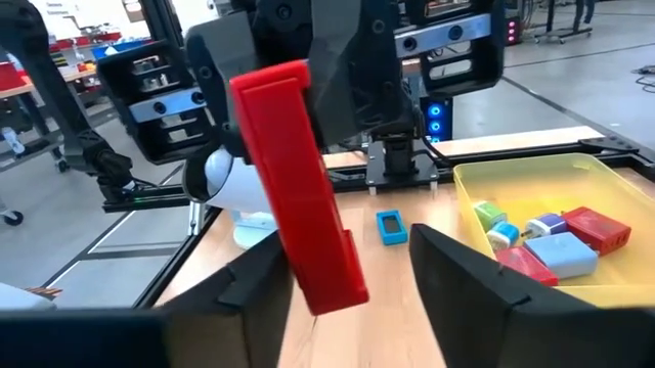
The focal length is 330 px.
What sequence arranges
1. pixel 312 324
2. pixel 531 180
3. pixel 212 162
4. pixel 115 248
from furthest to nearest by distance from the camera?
pixel 115 248 > pixel 531 180 > pixel 212 162 > pixel 312 324

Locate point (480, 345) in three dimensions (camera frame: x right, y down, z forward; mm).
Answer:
(32, 33, 68)

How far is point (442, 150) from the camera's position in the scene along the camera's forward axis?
0.712 metres

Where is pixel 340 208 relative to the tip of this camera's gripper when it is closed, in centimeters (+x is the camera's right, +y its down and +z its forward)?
(1.4, 2.7, 47.3)

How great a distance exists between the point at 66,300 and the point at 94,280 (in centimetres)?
15.8

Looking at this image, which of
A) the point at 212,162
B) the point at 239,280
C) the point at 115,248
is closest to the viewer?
the point at 239,280

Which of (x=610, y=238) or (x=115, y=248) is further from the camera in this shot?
(x=115, y=248)

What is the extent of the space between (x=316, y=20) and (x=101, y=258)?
2585 mm

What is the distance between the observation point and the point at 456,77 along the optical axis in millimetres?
166

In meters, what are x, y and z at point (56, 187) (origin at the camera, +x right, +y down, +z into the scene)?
(-2.837, 0.058, 3.474)

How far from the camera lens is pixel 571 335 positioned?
46 mm

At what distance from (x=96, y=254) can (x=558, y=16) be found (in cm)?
655.5

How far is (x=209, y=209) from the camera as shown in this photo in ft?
2.116

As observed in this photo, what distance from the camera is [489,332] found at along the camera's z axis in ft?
0.211

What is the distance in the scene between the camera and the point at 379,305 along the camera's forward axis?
0.380 meters

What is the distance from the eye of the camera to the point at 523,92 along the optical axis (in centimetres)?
344.5

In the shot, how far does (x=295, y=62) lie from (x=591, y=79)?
171.83 inches

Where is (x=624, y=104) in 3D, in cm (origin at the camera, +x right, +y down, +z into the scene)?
(243.5, -63.1, 268.9)

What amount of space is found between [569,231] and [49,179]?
188.14 inches

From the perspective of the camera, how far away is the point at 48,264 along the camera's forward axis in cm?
218.3

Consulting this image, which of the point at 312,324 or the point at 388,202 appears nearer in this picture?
the point at 312,324

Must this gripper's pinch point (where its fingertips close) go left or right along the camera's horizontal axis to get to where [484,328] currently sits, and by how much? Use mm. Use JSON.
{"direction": "right", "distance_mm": 21}

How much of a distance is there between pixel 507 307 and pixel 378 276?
1.236 feet

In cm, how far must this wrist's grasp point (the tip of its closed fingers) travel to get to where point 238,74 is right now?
7.3

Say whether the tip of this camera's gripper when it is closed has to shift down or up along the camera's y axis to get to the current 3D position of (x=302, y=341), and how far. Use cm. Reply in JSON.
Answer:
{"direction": "down", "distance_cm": 15.3}

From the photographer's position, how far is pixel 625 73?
3316mm
